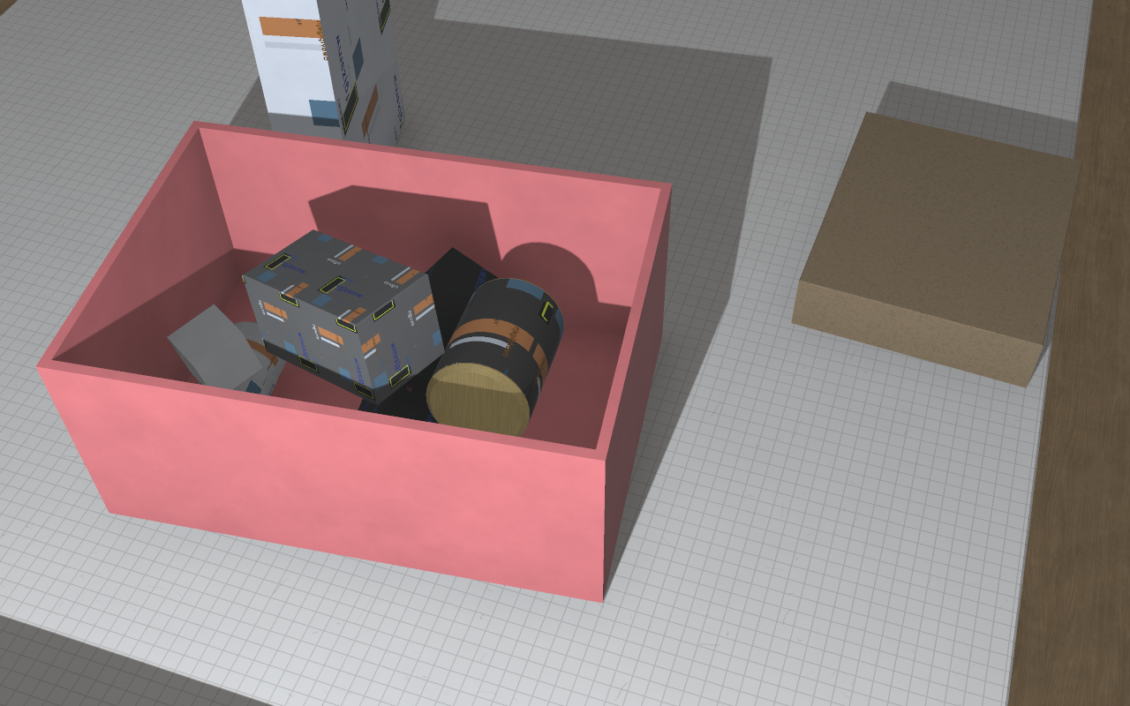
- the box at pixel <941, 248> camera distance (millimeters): 1063
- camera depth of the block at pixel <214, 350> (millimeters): 933
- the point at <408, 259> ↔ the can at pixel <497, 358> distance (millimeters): 230
